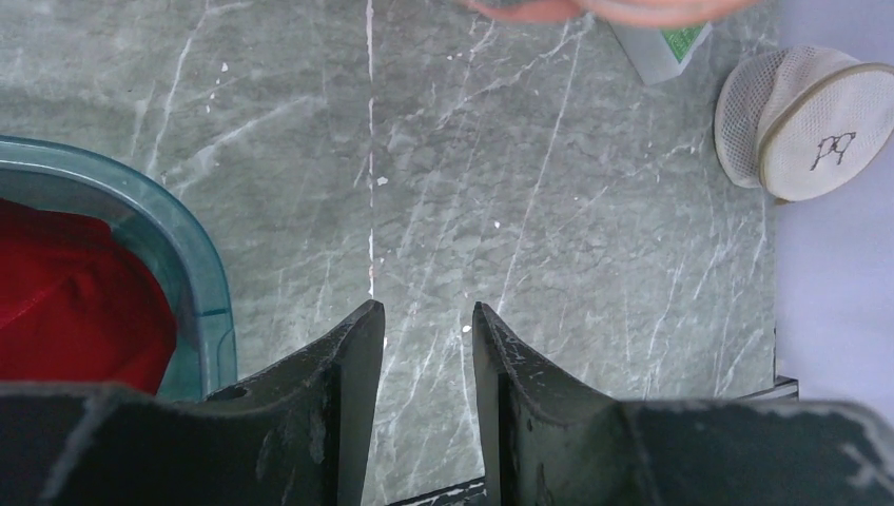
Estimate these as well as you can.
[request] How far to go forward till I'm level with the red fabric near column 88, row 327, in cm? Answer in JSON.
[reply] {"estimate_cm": 1.9}
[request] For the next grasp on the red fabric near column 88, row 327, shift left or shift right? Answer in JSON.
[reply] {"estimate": "left"}
